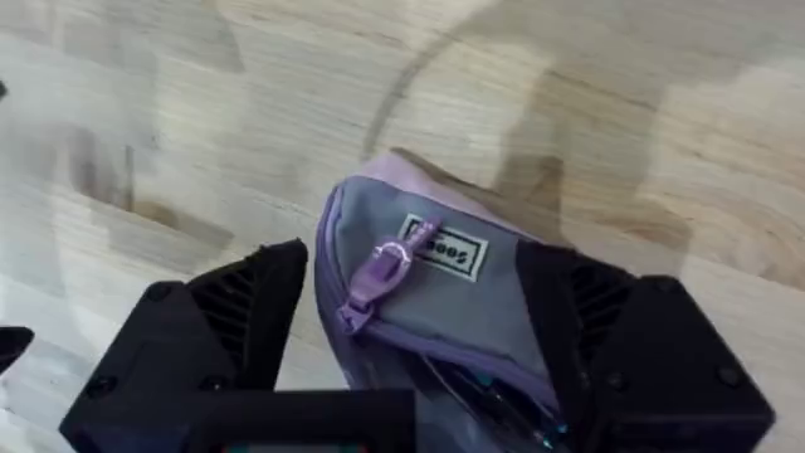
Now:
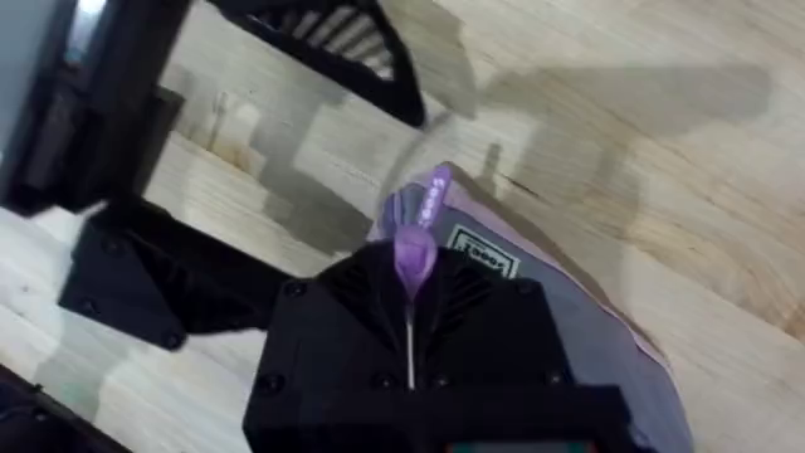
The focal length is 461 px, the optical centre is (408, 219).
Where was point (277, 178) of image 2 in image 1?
[200, 224]
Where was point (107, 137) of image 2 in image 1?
out of view
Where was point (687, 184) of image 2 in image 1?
[666, 141]
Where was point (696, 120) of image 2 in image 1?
[661, 60]
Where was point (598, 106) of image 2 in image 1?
[536, 69]
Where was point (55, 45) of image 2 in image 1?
out of view
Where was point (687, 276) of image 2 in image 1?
[690, 252]
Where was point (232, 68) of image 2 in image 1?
[127, 117]
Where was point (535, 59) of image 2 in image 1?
[448, 30]
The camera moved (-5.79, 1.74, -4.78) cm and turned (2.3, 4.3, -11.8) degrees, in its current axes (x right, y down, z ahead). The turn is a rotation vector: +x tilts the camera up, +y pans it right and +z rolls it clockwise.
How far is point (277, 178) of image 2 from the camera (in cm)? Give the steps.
In image 1: (200, 224)
Lens distortion: small
Without the rotation = (200, 224) rotated by (-2.3, -4.3, 11.8) degrees = (159, 195)
Shift in x = 159 − 277 = -118 px
Pixels from centre = 159 − 408 = -249 px
Depth = (focal length × move right − pixels from centre × move ahead) / shift = (461 × (-5.79) − (-249) × (-4.78)) / (-118) = (-2669.19 − 1190.22) / (-118) = -3859.41 / (-118) = 32.7 cm
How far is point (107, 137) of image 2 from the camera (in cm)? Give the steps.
In image 1: out of view, so can't triangulate
Estimated depth ≈ 16.2 cm
